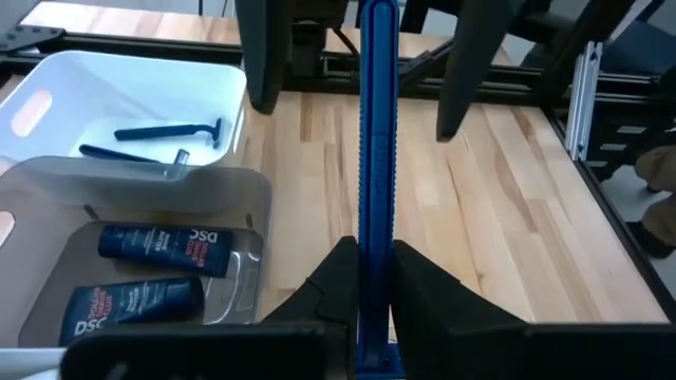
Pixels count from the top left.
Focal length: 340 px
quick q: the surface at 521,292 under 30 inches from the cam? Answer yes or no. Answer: yes
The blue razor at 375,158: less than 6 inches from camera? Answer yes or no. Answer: yes
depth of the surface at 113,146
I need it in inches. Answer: 14.7
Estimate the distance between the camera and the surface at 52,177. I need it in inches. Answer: 10.8
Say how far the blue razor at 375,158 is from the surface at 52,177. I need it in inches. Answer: 11.9
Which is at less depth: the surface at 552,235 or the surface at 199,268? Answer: surface at 199,268
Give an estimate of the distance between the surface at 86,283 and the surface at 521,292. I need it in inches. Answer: 15.5
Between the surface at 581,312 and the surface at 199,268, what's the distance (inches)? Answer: 14.1
